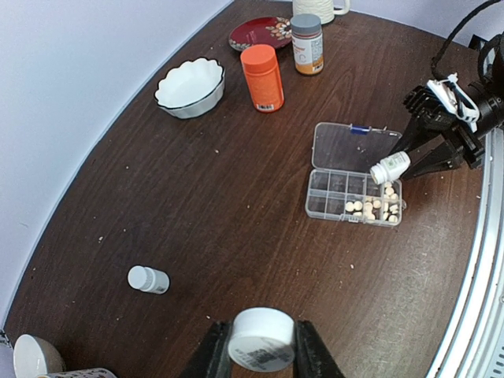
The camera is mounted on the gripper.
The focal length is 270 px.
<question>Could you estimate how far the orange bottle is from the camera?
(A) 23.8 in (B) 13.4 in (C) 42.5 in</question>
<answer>B</answer>
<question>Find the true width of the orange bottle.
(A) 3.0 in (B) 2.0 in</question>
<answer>B</answer>
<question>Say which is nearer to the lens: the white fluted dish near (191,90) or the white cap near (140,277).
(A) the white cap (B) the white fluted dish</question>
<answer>A</answer>
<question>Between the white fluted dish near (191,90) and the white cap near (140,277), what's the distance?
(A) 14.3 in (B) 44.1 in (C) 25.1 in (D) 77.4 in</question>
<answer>A</answer>
